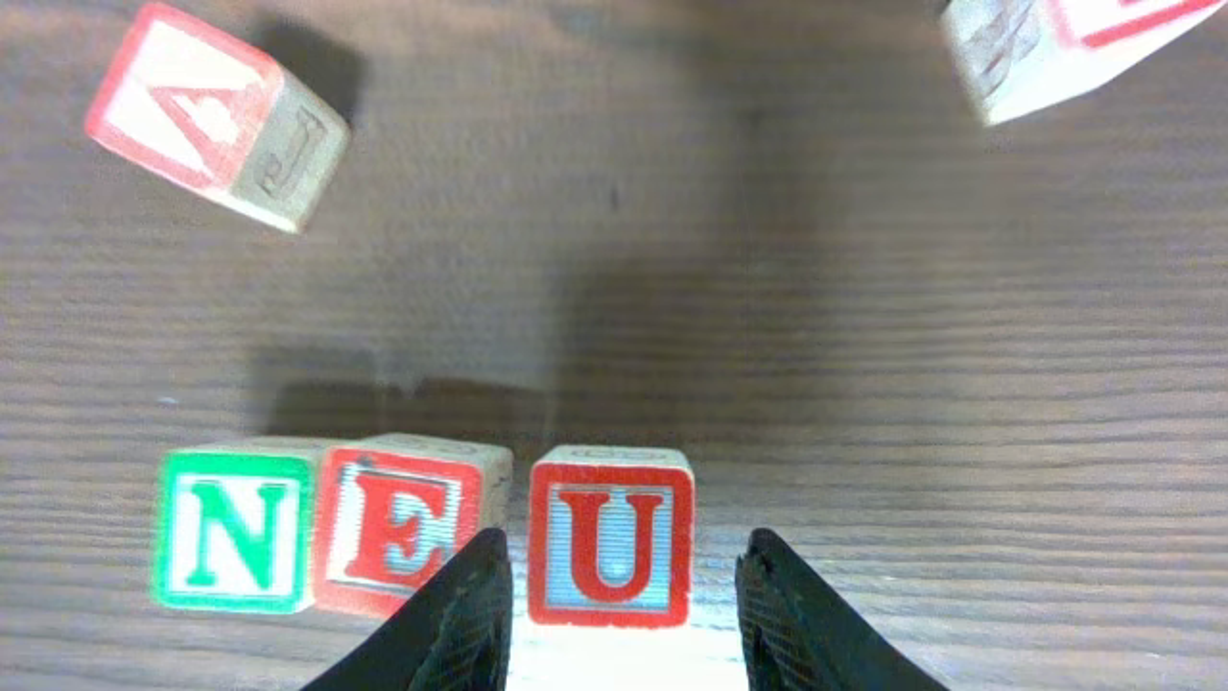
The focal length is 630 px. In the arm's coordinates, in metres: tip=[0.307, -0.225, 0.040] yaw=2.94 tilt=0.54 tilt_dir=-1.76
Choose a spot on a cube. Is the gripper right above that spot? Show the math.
Cube: at (611, 492)
Going straight down, the gripper lands at: (613, 541)
Offset right in the image ≈ -0.001 m
Offset up in the image ≈ 0.009 m
Image right, in the arm's axes = (cos(yaw), sin(yaw)) = (cos(2.94), sin(2.94)) = (-0.980, 0.200)
Image up, in the arm's axes = (-sin(yaw), cos(yaw)) = (-0.200, -0.980)
Move = offset right × image right + offset up × image up = -0.001 × (-0.980, 0.200) + 0.009 × (-0.200, -0.980) = (-0.001, -0.009) m
Goal = tip + move = (0.307, -0.225) + (-0.001, -0.009) = (0.306, -0.234) m
Length of the move = √((-0.001)² + (-0.009)²) = 0.009 m
Lined up (within 0.02 m)? 0.009 < 0.02, so yes
